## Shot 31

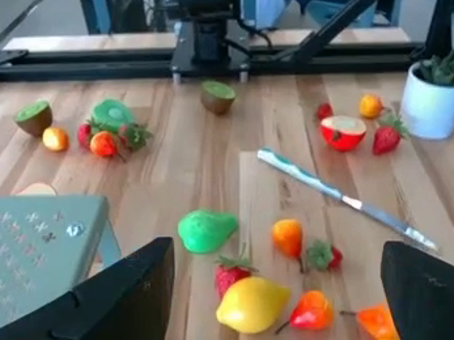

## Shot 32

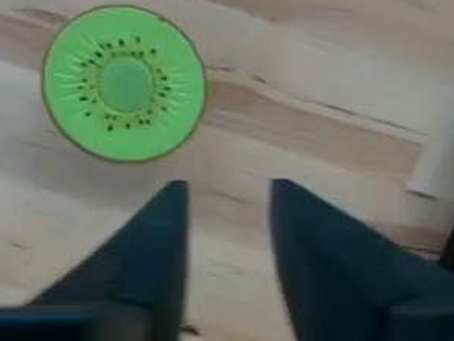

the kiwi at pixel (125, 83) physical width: 49 millimeters
